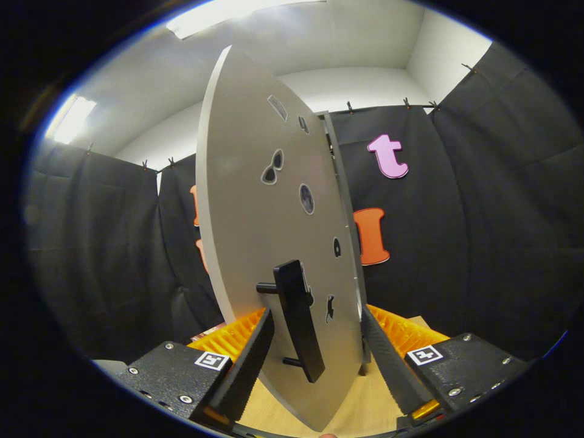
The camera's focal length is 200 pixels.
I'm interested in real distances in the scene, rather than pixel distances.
Straight-line distance, the spot at pixel (x=189, y=171) to the spot at pixel (x=384, y=353)? 1389 millimetres
Find out if the spot at pixel (x=387, y=162) is farther than 2300 millimetres from the camera
(yes/no) no
Which is closer: the spot at pixel (x=189, y=171), the spot at pixel (x=444, y=246)? the spot at pixel (x=444, y=246)
Could you tell me how far apart the spot at pixel (x=390, y=258) and the spot at pixel (x=387, y=162) really are? 634 millimetres
What depth would a depth sensor at the camera report for the spot at pixel (x=390, y=258)? 973 millimetres
how far away is the spot at pixel (x=384, y=353) from the camera in this shot 78 millimetres
